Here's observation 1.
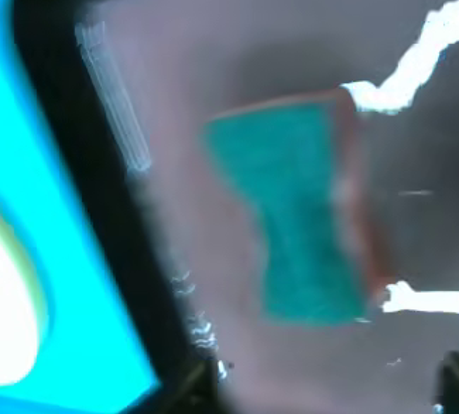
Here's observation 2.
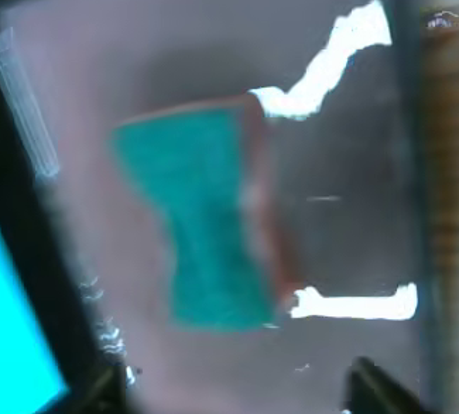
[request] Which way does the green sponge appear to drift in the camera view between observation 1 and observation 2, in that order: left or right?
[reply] left
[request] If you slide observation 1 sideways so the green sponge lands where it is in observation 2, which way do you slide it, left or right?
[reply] left
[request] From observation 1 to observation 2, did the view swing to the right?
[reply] yes
